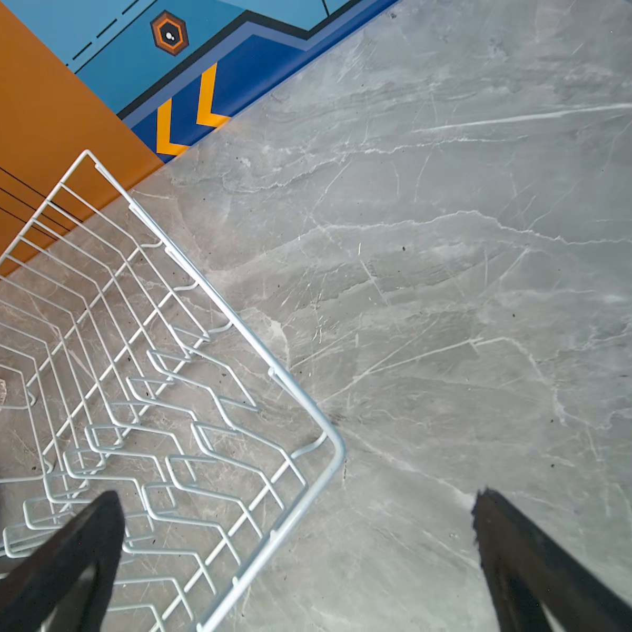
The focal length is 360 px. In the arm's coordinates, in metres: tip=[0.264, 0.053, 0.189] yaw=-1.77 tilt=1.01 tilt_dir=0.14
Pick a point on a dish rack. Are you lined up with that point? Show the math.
Dish rack: at (157, 406)
Where the gripper would land if lowered straight down: (419, 499)
Gap right in the picture ≈ -0.256 m
Gap up in the picture ≈ 0.081 m
Picture right, in the arm's axes = (cos(yaw), sin(yaw)) = (cos(-1.77), sin(-1.77)) = (-0.198, -0.980)
Picture up, in the arm's axes = (-sin(yaw), cos(yaw)) = (0.980, -0.198)
Move = gap right × picture right + gap up × picture up = -0.256 × (-0.198, -0.980) + 0.081 × (0.980, -0.198) = (0.130, 0.235) m
New position = tip + move = (0.264, 0.053) + (0.130, 0.235) = (0.394, 0.288) m
Distance to move = √(0.130² + 0.235²) = 0.269 m
Lined up (within 0.02 m)? 0.269 ≥ 0.02, so no
